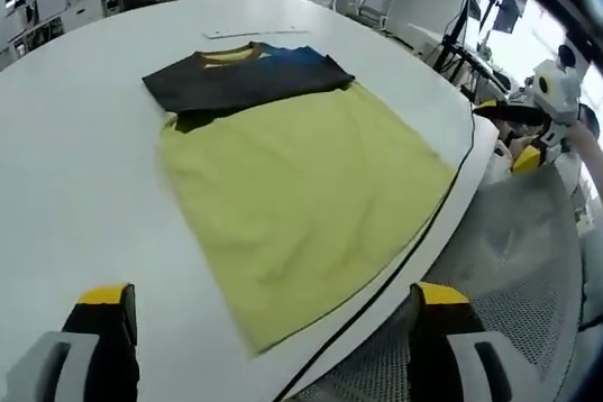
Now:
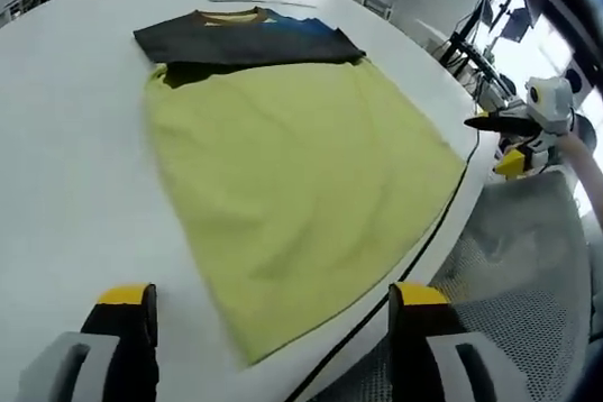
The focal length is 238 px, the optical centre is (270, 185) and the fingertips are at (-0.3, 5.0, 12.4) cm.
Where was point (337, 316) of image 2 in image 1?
[331, 312]
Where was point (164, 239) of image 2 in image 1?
[185, 258]
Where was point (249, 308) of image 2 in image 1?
[254, 308]
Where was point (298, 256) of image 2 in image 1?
[294, 266]
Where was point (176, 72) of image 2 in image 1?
[186, 119]
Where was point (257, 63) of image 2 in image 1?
[255, 103]
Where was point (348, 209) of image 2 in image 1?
[338, 225]
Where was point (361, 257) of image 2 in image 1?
[349, 265]
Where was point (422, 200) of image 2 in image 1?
[410, 210]
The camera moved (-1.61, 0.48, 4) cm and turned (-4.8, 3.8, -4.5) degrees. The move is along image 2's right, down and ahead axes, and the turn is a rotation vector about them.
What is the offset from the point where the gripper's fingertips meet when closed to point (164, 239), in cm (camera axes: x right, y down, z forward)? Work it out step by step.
Match in image 1: (185, 258)
Lens distortion: small
Corrected for the turn = (185, 258) rotated by (4.8, -3.8, 4.5) degrees = (164, 231)
Shift in y = 231 − 239 = -8 px, too small to triangulate
Depth ≈ 13.5 cm
Right of the camera ≈ -6.6 cm
Down from the camera ≈ 3.4 cm
From the fingertips = (right, down, depth) − fingertips = (-6.6, 3.4, 13.5) − (-0.3, 5.0, 12.4) = (-6.3, -1.6, 1.1) cm
Is that point where the fingertips would close? no
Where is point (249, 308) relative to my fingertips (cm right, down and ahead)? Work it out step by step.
Match in image 1: (254, 308)
Lens distortion: too large to triangulate
Depth ≈ 12.5 cm
Right of the camera ≈ -1.3 cm
Down from the camera ≈ 7.2 cm
From the fingertips = (right, down, depth) − fingertips = (-1.3, 7.2, 12.5) − (-0.3, 5.0, 12.4) = (-1.0, 2.2, 0.1) cm
Is that point where the fingertips would close? no
